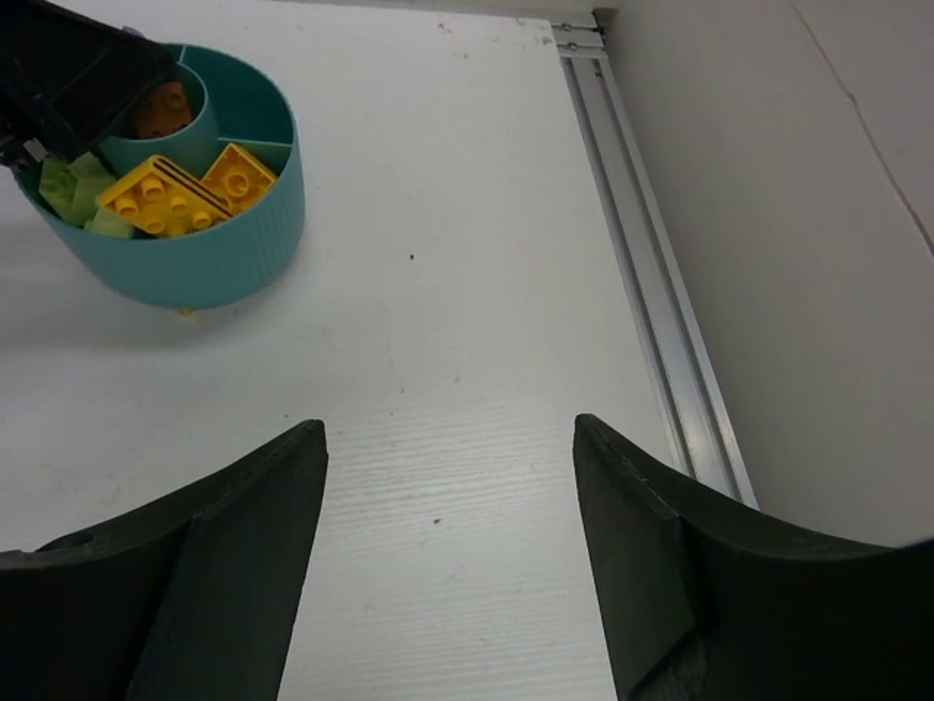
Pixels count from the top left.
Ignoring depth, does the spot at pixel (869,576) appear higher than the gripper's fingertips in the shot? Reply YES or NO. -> NO.
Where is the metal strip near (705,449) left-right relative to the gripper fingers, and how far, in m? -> Best guess: 0.174 metres right.
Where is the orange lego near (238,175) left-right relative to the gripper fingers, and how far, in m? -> Best guess: 0.124 metres left.
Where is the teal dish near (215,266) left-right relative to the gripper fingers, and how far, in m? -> Best guess: 0.139 metres left.
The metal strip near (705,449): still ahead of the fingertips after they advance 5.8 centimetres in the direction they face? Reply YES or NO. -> YES
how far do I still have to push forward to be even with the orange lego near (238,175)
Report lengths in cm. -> 20.4 centimetres in the pointing direction.
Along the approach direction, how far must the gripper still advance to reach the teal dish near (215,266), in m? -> Something like 0.169 metres.
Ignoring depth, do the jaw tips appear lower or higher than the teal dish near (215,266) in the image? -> The jaw tips are lower in the image.
